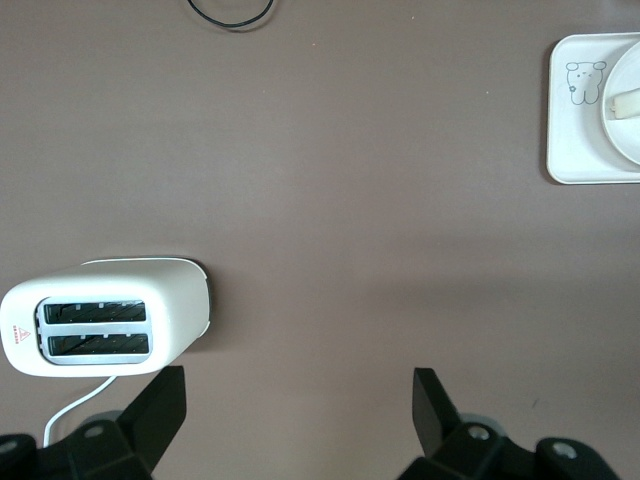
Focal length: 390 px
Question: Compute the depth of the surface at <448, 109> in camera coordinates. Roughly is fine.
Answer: 594 mm.

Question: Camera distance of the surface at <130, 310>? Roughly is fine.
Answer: 497 mm.

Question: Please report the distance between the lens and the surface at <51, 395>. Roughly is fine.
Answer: 647 mm.

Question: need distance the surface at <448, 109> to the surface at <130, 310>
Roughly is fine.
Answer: 538 mm.

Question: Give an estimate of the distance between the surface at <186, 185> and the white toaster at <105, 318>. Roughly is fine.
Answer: 230 mm.

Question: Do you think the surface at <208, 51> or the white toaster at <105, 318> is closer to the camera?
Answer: The white toaster at <105, 318>.

